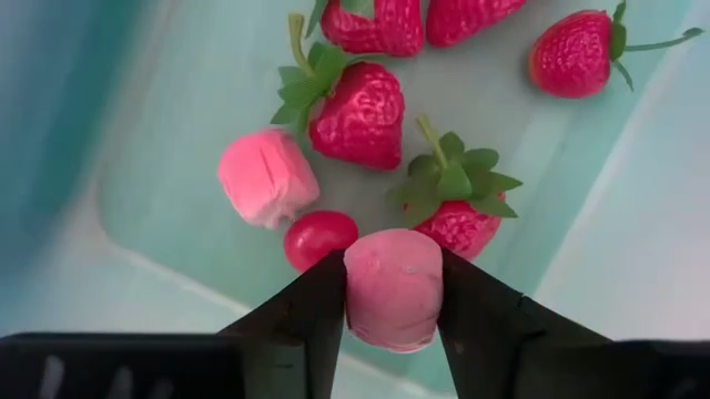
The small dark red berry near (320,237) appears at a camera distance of 11.3 cm.
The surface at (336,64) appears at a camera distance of 11.0 cm.
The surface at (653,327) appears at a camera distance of 13.6 cm.
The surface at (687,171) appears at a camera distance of 13.3 cm.
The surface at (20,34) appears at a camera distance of 12.1 cm.
